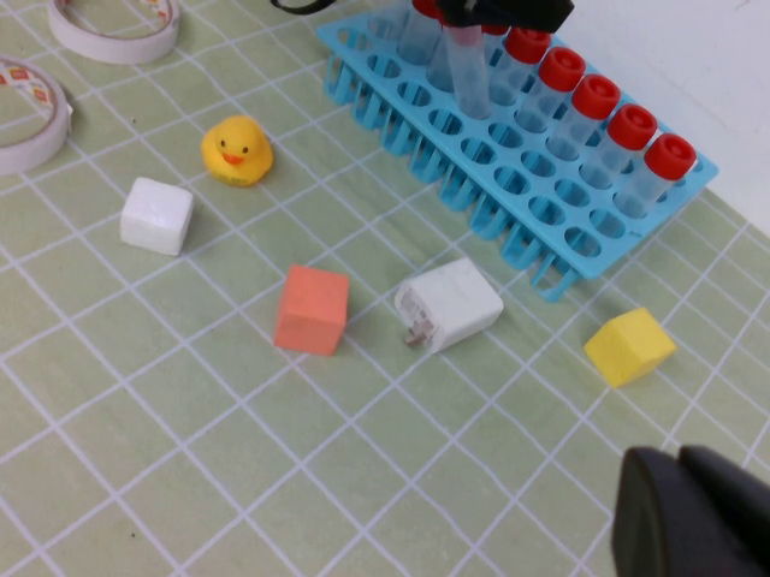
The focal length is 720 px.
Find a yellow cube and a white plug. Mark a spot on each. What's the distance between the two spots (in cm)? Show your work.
Yellow cube: pixel (628, 346), depth: about 49.0 cm
White plug: pixel (451, 304), depth: about 46.9 cm
Offset in the image plane: about 12.4 cm
Depth offset = 49.0 - 46.9 = 2.1 cm
Total distance = sqrt(offset in the image plane^2 + depth offset^2) = sqrt(12.4^2 + 2.1^2) = 12.6 cm
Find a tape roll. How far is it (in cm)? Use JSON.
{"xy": [27, 90], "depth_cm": 50.6}
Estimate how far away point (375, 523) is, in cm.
40.2
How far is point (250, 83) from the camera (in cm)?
58.0
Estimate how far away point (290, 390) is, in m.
0.434
